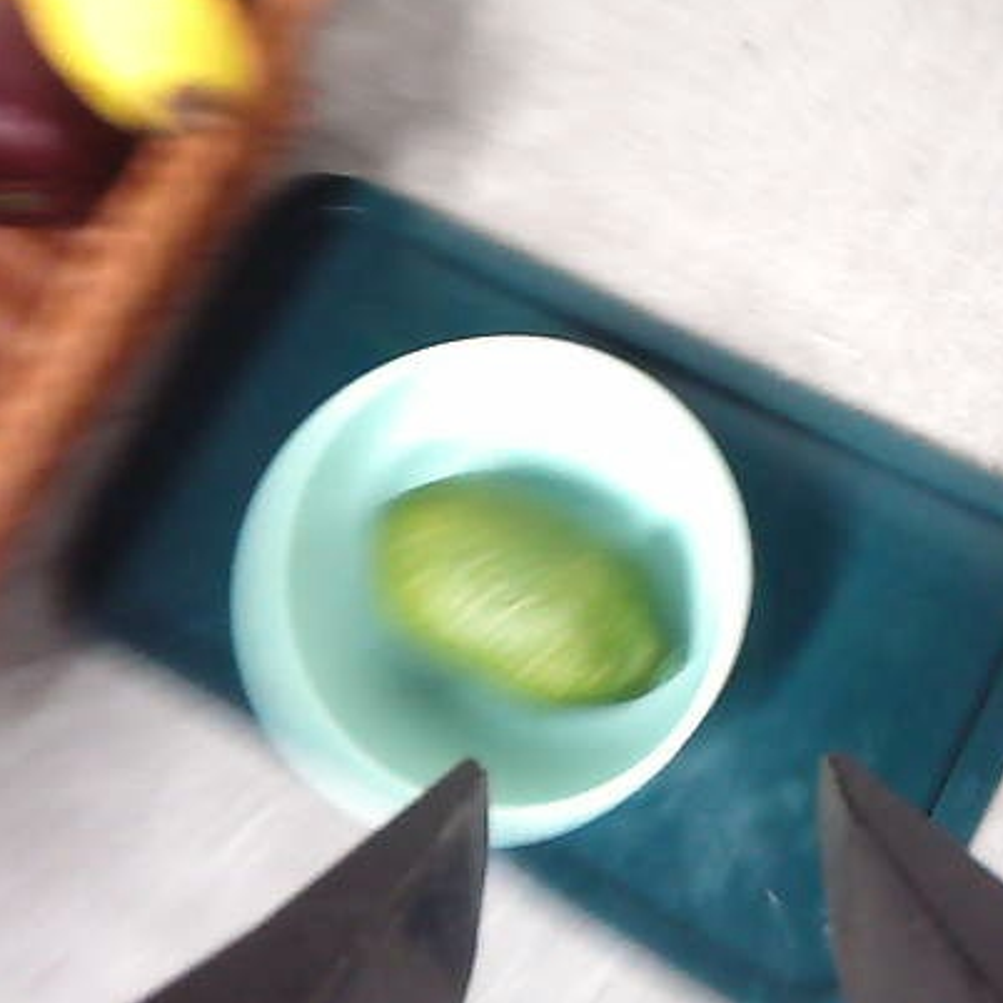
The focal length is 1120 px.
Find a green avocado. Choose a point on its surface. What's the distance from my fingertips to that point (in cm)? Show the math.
Where the fingertips would meet: pixel (657, 795), depth ~ 12.3 cm
Green avocado: pixel (522, 590), depth ~ 27.2 cm
Forward = object depth - fingertip depth = 27.2 - 12.3 = 14.9 cm
Right of the fingertips ~ -3.1 cm
Down from the fingertips ~ -1.4 cm
Straight-line distance = sqrt(forward**2 + right**2 + down**2) = sqrt(14.9**2 + (-3.1)**2 + (-1.4)**2) = 15.3 cm
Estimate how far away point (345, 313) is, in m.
0.35
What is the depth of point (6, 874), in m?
0.33
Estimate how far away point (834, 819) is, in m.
0.11
